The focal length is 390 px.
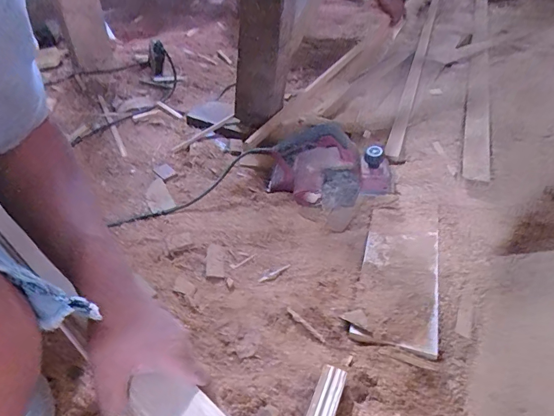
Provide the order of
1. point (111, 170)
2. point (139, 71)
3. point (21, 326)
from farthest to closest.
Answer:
point (139, 71), point (111, 170), point (21, 326)

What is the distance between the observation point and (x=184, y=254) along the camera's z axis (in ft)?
2.31

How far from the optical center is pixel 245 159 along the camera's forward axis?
3.136ft

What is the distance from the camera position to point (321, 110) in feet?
3.96

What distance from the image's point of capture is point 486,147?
1.01 metres

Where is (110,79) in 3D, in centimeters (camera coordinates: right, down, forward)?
(-55.6, -43.0, 131.1)

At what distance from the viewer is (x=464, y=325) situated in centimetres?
60.8

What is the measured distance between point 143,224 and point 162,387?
1.547ft

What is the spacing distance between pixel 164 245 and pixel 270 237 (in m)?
0.20

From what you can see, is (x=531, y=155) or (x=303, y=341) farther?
(x=531, y=155)

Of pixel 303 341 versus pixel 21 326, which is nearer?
pixel 21 326

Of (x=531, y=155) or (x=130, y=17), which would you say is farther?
(x=130, y=17)

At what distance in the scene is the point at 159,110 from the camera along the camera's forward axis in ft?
3.88

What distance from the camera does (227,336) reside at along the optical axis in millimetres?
592

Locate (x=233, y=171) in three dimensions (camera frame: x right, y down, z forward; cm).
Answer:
(-10.4, -8.7, 93.4)

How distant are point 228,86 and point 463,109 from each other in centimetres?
75.7

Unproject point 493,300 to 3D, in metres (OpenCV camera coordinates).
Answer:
(0.356, 0.151, 0.643)

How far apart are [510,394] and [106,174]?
877 millimetres

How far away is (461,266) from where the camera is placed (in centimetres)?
70.9

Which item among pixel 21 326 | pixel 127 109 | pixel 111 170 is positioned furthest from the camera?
pixel 127 109

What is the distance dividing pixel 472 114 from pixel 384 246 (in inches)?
24.94

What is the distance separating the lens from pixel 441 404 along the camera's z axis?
0.53m

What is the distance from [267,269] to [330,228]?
164 mm
